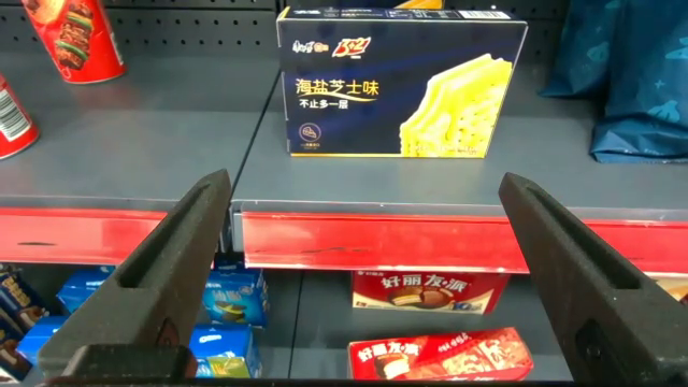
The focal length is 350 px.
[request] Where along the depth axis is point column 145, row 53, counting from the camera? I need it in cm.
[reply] Maybe 48 cm.
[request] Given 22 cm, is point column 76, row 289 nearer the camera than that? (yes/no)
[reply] No
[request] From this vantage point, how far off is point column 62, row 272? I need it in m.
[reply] I'd say 0.61 m.
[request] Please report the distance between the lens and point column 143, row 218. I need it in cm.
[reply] Somewhere near 25 cm.
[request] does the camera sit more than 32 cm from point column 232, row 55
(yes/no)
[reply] Yes
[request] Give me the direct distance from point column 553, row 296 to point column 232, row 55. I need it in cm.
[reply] Best guess: 49 cm.
